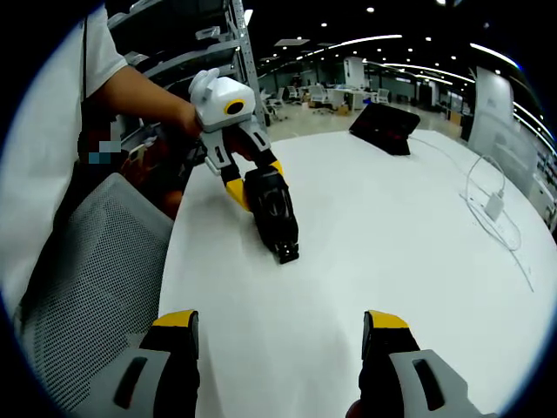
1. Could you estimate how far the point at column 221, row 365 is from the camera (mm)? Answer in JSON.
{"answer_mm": 129}
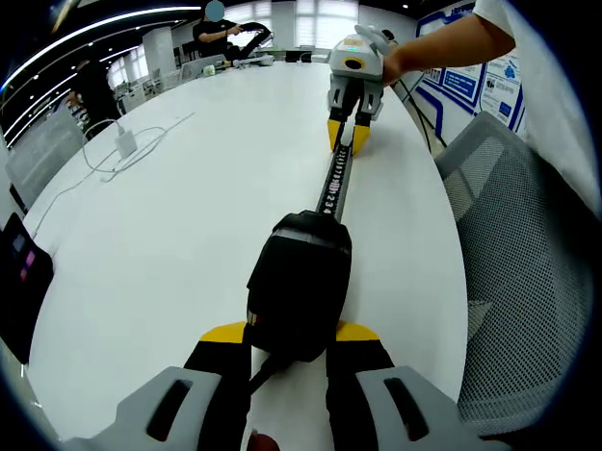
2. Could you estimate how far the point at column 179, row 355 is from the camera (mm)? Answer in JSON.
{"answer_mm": 117}
